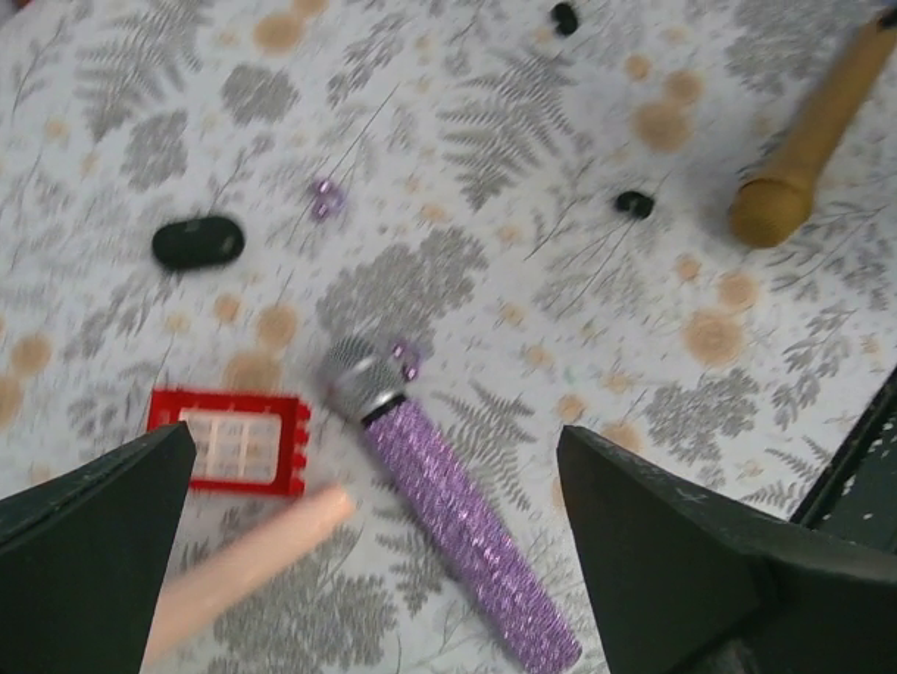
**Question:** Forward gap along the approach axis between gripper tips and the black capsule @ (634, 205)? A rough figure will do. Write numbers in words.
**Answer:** Thirty-one centimetres.

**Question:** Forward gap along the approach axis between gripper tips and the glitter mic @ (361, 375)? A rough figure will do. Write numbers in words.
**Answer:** Sixteen centimetres.

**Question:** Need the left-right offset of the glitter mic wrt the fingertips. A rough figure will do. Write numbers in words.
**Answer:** Left: one centimetre.

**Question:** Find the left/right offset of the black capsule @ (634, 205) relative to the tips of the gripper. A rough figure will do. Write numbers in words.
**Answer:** Right: nineteen centimetres.

